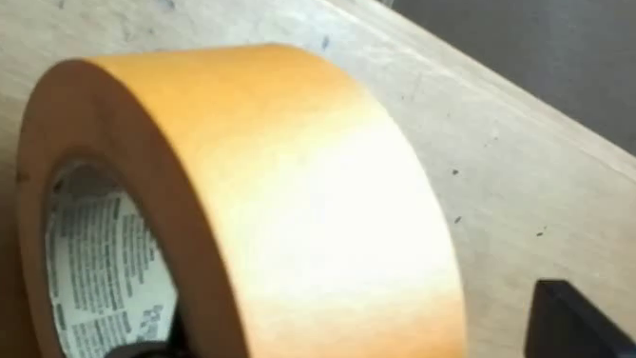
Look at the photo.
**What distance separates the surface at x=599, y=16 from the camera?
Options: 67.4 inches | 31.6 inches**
31.6 inches

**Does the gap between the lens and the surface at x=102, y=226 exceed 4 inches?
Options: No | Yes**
Yes

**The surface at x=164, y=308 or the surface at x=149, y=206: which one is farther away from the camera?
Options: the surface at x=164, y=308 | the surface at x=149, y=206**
the surface at x=164, y=308

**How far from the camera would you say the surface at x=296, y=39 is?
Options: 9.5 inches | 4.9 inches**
9.5 inches

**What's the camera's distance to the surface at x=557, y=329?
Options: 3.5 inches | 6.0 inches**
6.0 inches

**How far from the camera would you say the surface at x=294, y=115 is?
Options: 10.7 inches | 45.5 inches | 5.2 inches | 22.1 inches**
5.2 inches

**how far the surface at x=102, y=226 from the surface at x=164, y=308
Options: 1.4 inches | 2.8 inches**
1.4 inches

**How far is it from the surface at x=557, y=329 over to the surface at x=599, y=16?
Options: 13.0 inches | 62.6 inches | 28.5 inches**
28.5 inches

